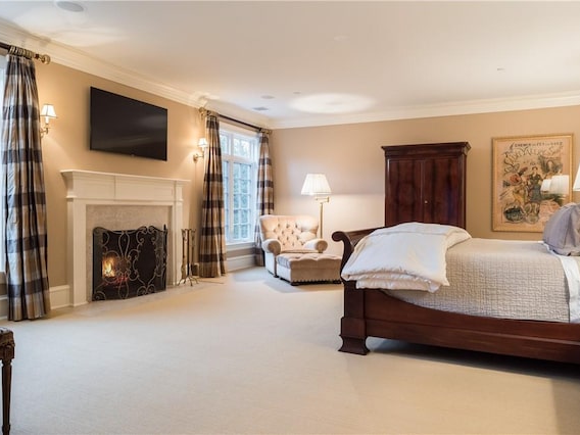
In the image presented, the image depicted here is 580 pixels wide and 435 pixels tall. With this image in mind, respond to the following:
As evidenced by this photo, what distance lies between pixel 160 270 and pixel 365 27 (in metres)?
3.66

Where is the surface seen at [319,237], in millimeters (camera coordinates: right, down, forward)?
(507, 348, 7686)

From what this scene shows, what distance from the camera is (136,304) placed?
468 cm

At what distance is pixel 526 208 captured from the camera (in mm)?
6483

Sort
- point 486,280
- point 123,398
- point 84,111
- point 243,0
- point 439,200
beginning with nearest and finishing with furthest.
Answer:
1. point 123,398
2. point 486,280
3. point 243,0
4. point 84,111
5. point 439,200

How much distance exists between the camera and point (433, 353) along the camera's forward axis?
10.4 feet

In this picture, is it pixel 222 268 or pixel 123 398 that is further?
pixel 222 268

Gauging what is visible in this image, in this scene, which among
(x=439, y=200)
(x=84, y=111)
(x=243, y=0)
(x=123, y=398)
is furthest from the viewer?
(x=439, y=200)

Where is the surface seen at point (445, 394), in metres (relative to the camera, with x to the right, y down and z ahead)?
(0.87, 0.99, 2.47)

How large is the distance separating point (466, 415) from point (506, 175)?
5202 mm

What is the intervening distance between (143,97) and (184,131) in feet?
2.68

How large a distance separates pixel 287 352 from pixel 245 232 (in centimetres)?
483

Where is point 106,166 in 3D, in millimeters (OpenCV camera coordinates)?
(-2126, -586, 5069)

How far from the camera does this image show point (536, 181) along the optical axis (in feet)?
21.1

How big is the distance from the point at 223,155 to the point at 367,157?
243cm

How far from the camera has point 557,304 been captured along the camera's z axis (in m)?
2.73

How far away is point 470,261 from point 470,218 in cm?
417

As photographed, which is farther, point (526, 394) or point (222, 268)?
point (222, 268)

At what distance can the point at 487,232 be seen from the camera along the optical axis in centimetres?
670

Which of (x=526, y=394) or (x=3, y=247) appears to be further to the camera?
(x=3, y=247)

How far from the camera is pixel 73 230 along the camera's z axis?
4.57 m

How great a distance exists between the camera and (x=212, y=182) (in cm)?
655

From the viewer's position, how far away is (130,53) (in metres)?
4.66
